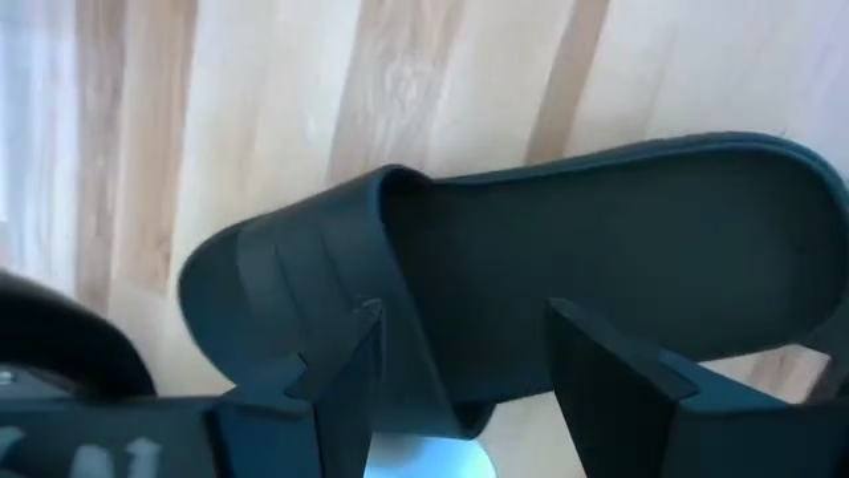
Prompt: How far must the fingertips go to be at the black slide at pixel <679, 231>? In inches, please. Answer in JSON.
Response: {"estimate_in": 3.8}

